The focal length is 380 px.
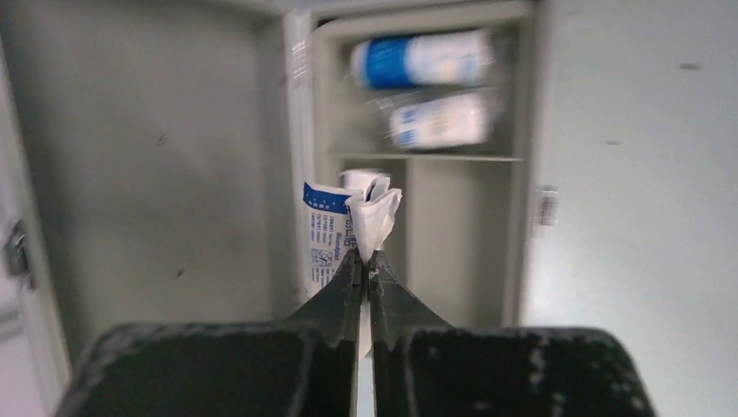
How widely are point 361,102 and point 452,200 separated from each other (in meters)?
0.099

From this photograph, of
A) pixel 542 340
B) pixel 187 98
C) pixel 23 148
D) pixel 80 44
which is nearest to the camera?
pixel 542 340

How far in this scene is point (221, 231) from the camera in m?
0.272

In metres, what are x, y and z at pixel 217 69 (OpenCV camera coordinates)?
(-0.106, -0.095, 0.255)

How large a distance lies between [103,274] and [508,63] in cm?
25.9

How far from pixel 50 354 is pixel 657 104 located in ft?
1.321

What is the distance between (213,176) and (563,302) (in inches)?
12.31

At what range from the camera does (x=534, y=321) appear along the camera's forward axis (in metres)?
0.350

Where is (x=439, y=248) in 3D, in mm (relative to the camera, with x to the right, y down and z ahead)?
(50, 30, 278)

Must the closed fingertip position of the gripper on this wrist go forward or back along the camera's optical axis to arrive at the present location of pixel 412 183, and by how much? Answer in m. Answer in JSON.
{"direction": "forward", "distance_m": 0.112}

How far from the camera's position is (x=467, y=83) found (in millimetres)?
233

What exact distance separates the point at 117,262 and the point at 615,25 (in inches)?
14.69

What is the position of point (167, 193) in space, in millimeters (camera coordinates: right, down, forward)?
(-129, -10, 235)

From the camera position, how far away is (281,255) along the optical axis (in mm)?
302

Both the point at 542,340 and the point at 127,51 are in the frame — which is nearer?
the point at 542,340

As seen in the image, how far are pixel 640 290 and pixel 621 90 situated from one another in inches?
6.47

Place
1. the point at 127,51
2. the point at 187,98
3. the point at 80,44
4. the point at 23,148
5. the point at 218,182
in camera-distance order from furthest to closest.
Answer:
1. the point at 218,182
2. the point at 187,98
3. the point at 127,51
4. the point at 80,44
5. the point at 23,148

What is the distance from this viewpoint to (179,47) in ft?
0.755

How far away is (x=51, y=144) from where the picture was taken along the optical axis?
0.173m

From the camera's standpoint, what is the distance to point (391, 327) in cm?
7.2

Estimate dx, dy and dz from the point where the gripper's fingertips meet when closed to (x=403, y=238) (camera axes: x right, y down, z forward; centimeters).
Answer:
(2.5, 0.3, 12.8)

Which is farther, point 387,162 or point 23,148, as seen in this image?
point 387,162

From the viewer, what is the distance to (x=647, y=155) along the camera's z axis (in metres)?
0.288

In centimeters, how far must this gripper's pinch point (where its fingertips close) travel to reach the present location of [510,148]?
12.9

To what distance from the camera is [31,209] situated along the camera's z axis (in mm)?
153

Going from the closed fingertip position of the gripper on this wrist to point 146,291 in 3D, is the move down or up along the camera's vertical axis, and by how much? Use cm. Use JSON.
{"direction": "down", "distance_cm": 3.1}

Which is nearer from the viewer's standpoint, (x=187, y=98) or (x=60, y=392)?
(x=60, y=392)
